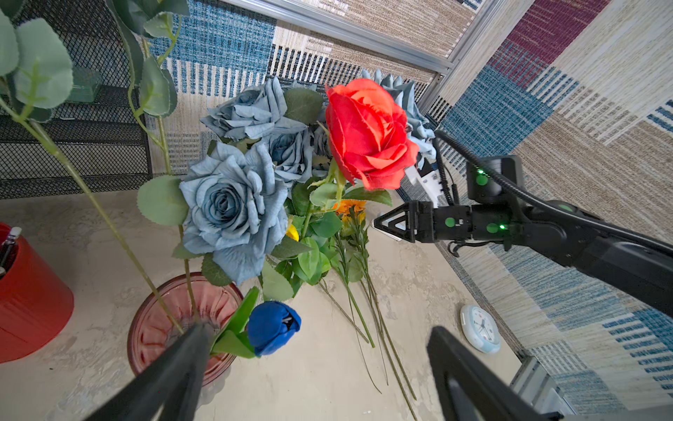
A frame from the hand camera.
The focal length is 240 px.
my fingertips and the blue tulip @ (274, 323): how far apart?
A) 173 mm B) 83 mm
B
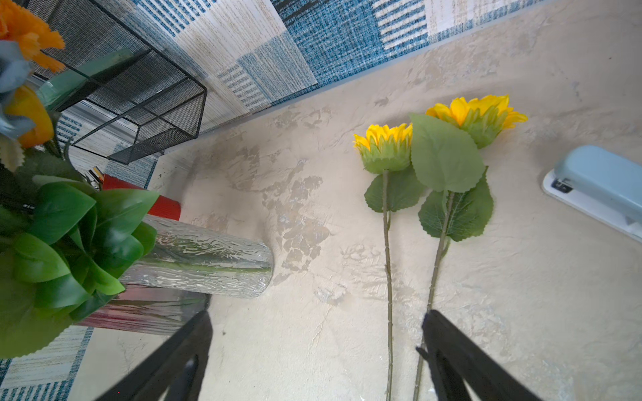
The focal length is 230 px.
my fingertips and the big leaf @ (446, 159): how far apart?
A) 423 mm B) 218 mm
B
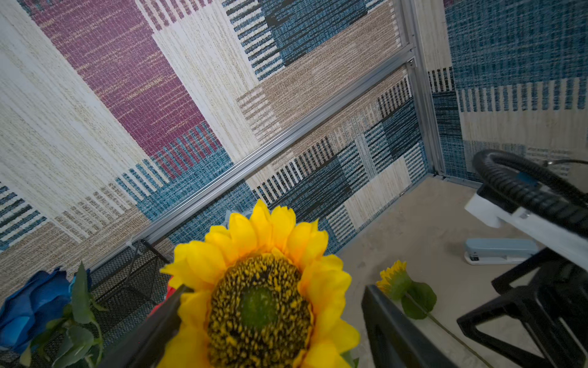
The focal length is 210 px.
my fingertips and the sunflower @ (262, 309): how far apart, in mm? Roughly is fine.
14 mm.
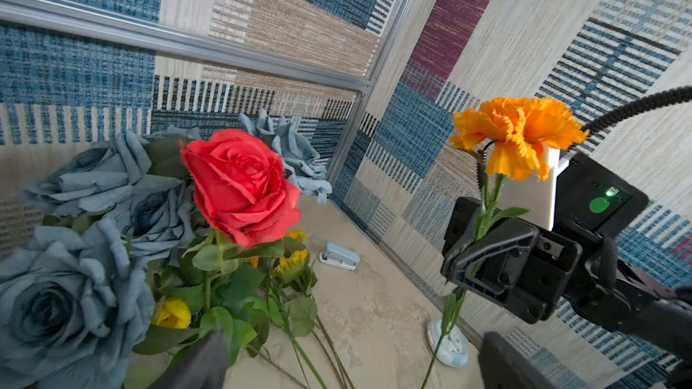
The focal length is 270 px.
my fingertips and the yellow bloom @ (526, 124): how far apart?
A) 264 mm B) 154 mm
B
